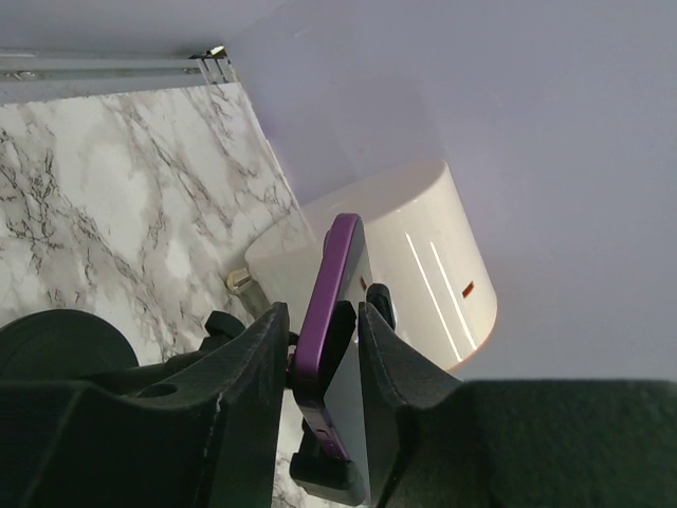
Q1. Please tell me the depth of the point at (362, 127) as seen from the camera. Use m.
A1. 0.578 m

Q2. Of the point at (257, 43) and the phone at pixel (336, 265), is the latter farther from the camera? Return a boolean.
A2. false

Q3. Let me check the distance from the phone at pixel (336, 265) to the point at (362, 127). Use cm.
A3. 48.4 cm

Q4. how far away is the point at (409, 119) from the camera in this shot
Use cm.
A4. 55.4 cm

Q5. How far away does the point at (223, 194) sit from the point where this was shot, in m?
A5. 0.492 m

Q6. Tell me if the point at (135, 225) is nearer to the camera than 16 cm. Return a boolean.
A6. false

